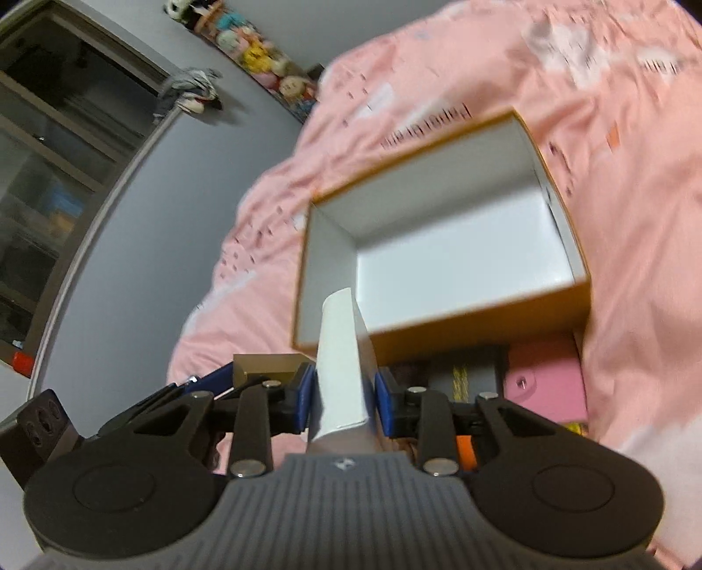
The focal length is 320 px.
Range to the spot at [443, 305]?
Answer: 38.5 cm
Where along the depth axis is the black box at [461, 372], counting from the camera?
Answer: 31.0 cm
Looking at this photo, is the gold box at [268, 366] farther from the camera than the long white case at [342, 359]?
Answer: yes
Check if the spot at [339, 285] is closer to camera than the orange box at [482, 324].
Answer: no
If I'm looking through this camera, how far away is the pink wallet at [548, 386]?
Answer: 25.1 cm
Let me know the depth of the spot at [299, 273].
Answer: 39.8 cm
